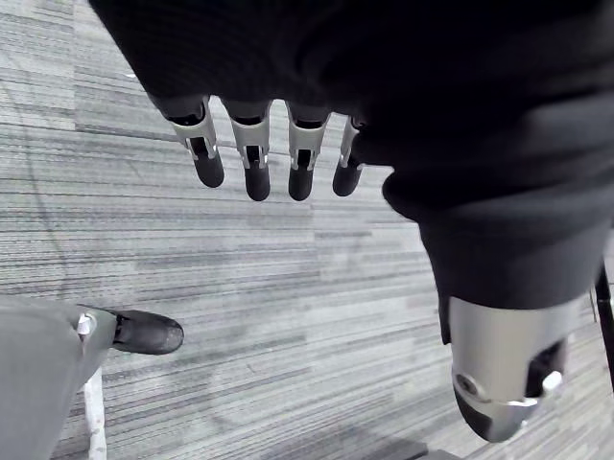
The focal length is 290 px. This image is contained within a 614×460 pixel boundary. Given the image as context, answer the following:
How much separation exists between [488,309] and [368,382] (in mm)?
657

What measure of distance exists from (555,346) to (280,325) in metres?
0.55

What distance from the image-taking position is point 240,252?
0.58 m

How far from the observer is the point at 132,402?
0.46 metres

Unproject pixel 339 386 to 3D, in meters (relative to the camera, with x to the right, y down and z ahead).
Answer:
(0.050, 0.313, 0.616)

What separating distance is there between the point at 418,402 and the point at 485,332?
0.75 m

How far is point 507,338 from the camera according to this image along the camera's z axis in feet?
0.24

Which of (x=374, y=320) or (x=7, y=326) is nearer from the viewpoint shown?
(x=7, y=326)

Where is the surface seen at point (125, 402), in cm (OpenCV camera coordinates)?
(-30.1, 26.0, 46.0)

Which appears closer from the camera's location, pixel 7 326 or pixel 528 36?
pixel 528 36

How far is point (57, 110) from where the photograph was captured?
48.4cm

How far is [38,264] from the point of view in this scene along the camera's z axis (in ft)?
1.46

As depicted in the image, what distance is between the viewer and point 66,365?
7.95 inches

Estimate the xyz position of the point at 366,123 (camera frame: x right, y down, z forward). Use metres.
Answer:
(0.011, -0.026, 0.064)

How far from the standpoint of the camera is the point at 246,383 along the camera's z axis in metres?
0.54

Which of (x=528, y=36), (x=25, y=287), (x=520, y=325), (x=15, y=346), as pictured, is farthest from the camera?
(x=25, y=287)

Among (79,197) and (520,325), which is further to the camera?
(79,197)

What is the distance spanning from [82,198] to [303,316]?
44.7cm

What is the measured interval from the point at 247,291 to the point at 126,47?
0.53 meters

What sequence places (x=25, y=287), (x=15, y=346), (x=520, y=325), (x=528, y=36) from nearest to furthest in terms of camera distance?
(x=528, y=36) → (x=520, y=325) → (x=15, y=346) → (x=25, y=287)

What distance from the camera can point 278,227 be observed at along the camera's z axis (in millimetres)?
624

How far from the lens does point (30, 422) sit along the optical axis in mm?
159
